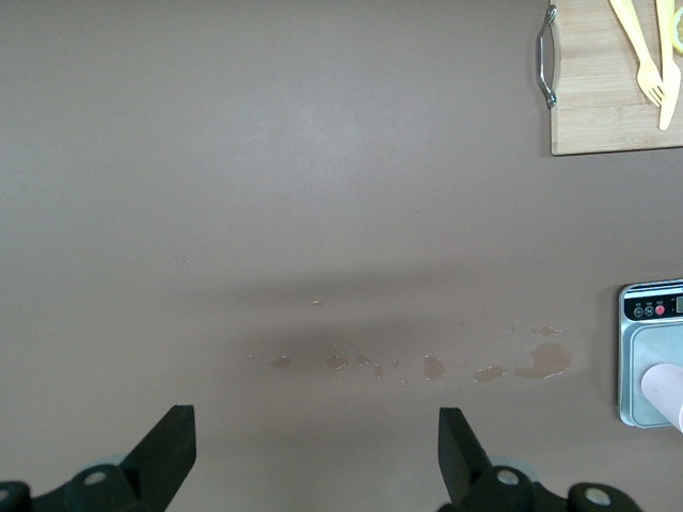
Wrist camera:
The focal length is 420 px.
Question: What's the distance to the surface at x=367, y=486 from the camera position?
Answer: It's roughly 59.2cm from the lens.

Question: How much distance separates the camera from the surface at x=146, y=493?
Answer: I'd say 11.5cm.

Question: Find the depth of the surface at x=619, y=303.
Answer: Its depth is about 54.4cm.

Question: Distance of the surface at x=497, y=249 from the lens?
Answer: About 54.5cm.

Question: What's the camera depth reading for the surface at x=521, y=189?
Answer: 53.4cm or so.

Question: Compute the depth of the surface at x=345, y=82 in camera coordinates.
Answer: About 50.7cm.

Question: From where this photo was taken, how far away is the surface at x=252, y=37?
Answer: It's roughly 49.6cm from the lens.

